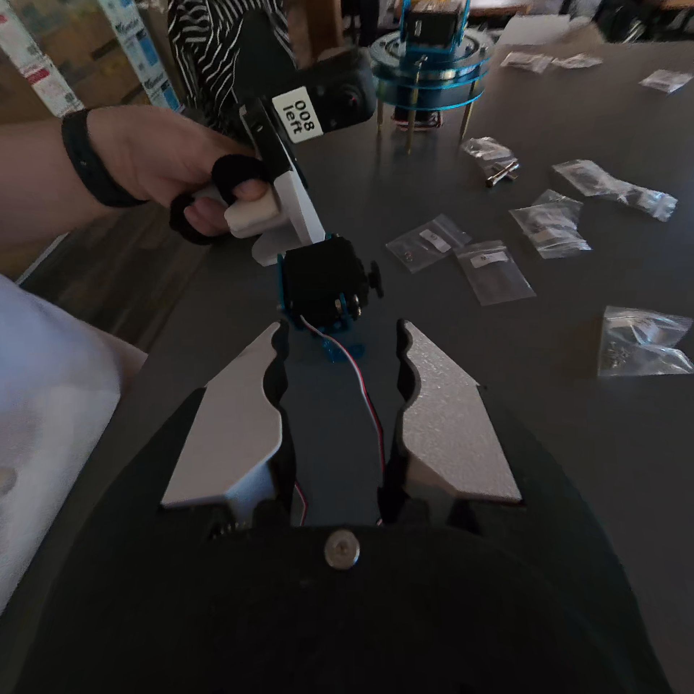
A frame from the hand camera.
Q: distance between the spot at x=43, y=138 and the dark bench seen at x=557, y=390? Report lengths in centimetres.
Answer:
about 39.7 cm
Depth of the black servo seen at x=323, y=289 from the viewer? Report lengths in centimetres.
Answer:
about 15.2 cm
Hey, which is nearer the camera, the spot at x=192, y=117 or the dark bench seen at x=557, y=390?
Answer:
the dark bench seen at x=557, y=390
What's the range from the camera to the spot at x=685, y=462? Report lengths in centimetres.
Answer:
about 15.6 cm
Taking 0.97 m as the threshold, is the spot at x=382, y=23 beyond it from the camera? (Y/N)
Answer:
Y
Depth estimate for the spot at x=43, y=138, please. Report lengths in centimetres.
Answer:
about 21.3 cm
